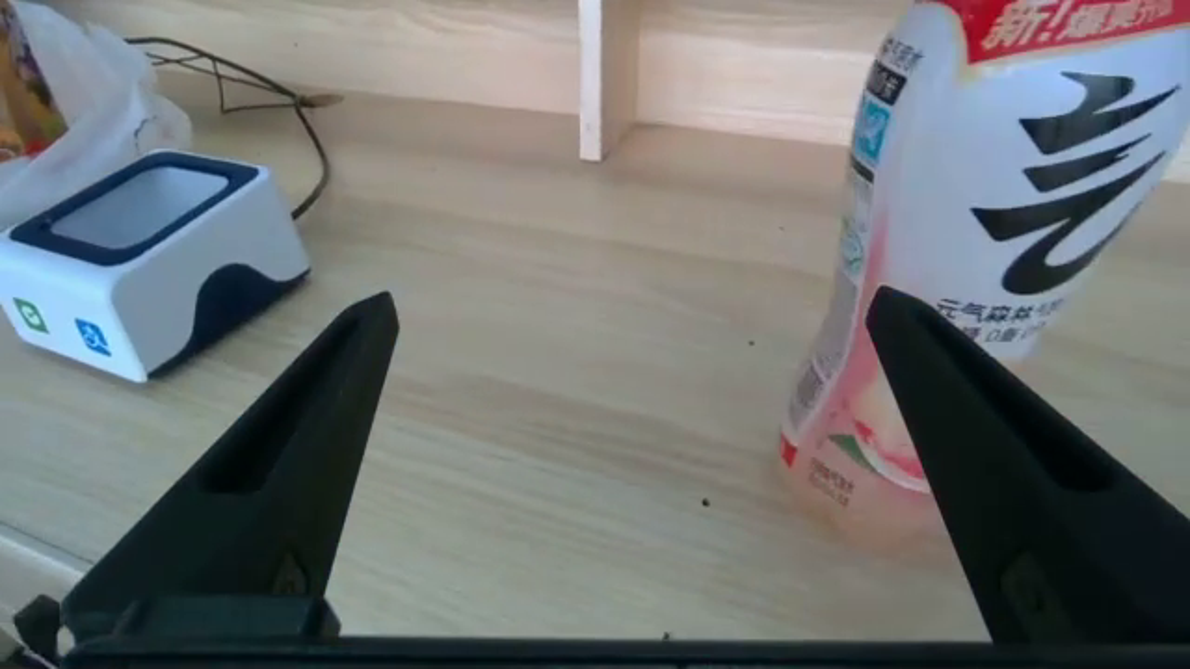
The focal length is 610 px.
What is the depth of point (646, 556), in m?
0.220
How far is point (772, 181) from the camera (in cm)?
45.9
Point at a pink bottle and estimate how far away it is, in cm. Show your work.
Pixel: (958, 261)
Edges: (850, 155), (1068, 298)
Size in pixels = √((1068 - 850)² + (298 - 155)²) = 261 px
Actual size ≈ 6.3 cm
Distance = focal length · actual size / size in pixels = 610 · 6.3 / 261 = 14.7 cm
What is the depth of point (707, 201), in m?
0.436
